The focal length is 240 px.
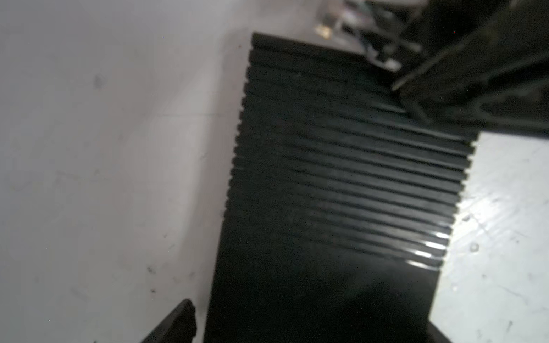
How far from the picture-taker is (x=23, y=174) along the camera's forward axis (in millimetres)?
106

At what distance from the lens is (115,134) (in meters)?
0.100

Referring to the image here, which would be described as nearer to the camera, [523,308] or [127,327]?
[523,308]

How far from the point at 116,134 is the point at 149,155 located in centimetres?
1.5

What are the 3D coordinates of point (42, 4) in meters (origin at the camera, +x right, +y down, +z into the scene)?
(-0.089, -0.060, 0.099)

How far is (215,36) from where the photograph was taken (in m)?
0.091

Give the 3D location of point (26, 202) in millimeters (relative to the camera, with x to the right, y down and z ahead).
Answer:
(-103, 12, 108)

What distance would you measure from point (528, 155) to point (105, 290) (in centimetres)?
17.4

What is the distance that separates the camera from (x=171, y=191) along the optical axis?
3.89 inches

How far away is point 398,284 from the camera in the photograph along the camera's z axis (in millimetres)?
67

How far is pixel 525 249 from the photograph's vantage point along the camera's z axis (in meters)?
0.083

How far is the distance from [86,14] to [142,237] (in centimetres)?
8.3

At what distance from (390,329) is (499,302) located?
0.182 feet

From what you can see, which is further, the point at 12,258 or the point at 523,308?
the point at 12,258

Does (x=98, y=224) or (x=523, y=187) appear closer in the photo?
(x=523, y=187)

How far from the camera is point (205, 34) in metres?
0.091

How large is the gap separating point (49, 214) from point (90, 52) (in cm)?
6.4

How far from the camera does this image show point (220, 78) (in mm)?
92

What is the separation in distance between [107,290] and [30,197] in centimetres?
4.8

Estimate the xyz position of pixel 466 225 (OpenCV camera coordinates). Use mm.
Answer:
(73, 19, 85)

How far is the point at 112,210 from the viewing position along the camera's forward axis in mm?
103
